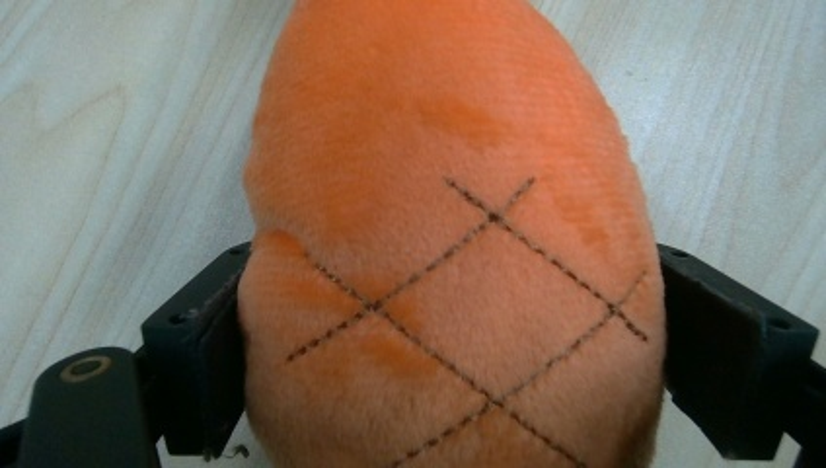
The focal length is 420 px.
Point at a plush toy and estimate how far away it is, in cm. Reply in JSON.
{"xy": [449, 242], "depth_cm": 5.4}
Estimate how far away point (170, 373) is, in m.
0.063
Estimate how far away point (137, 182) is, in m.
0.108
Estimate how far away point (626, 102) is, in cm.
11.3
